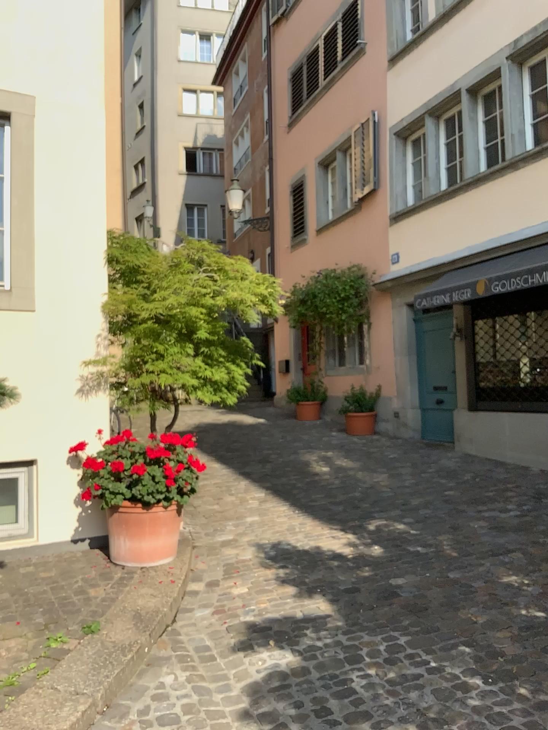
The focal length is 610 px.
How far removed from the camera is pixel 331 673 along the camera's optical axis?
2723mm

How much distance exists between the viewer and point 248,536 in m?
4.81

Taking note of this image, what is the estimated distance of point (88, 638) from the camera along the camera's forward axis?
9.41 ft

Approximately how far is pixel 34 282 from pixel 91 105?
1.39 m

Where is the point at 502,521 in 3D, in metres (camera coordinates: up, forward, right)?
(-1.29, 4.96, 1.84)

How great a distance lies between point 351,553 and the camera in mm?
4305

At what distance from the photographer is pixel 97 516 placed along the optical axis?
4.43 metres

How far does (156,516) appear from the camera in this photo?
3961 millimetres

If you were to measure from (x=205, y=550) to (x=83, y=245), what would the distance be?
239 cm

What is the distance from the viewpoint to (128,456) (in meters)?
4.03

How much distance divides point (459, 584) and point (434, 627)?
0.62 metres

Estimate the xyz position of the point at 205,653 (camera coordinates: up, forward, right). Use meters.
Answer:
(-1.39, 2.94, -0.33)

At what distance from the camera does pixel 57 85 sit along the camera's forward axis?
4.41 meters

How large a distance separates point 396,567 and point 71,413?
2.47m

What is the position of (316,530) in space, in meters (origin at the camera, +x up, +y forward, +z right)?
(-1.34, 4.91, 0.33)

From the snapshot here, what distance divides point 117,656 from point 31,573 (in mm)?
1255

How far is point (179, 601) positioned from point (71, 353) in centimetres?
192

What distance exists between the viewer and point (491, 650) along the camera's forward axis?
2885 mm
